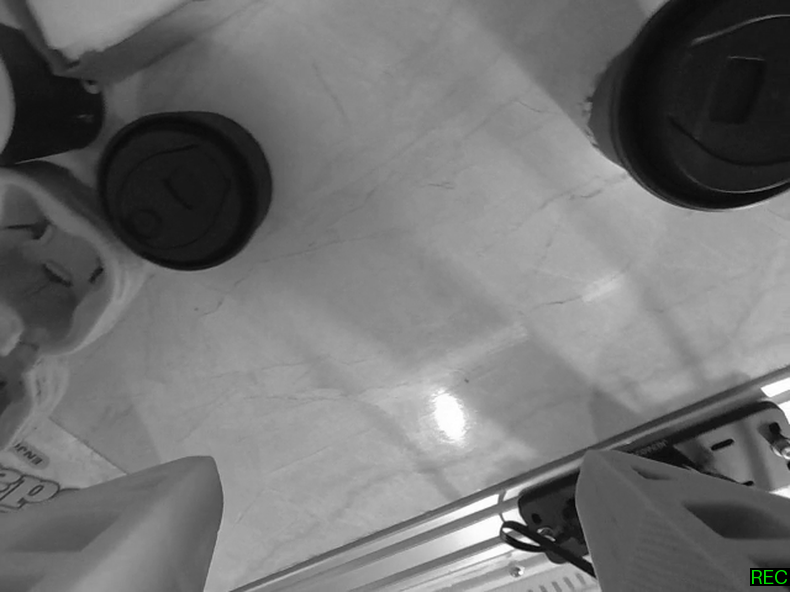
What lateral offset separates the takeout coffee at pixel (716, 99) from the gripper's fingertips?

11.7 cm to the right, roughly.

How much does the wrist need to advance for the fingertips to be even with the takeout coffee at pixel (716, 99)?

Close to 12.1 cm.

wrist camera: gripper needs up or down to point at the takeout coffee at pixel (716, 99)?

Up.

